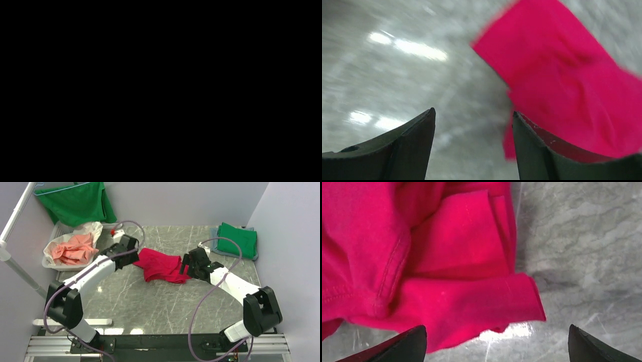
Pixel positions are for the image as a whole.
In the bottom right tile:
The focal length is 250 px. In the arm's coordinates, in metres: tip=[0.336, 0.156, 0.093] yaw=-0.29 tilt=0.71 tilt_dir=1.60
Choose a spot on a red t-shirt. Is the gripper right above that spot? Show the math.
Red t-shirt: at (423, 246)
Where the gripper would land: (509, 318)
Offset right in the picture ≈ -0.062 m
Offset up in the picture ≈ 0.051 m
Picture right, in the arm's axes = (cos(yaw), sin(yaw)) = (cos(-0.29), sin(-0.29)) = (0.958, -0.286)
Picture up, in the arm's axes = (-sin(yaw), cos(yaw)) = (0.286, 0.958)
Move = offset right · picture right + offset up · picture up = -0.062 · (0.958, -0.286) + 0.051 · (0.286, 0.958) = (-0.045, 0.067) m
Goal = tip + move = (0.336, 0.156) + (-0.045, 0.067) = (0.291, 0.223) m
Length of the move = √((-0.045)² + 0.067²) = 0.081 m
Lined up (within 0.02 m)? 0.081 ≥ 0.02, so no
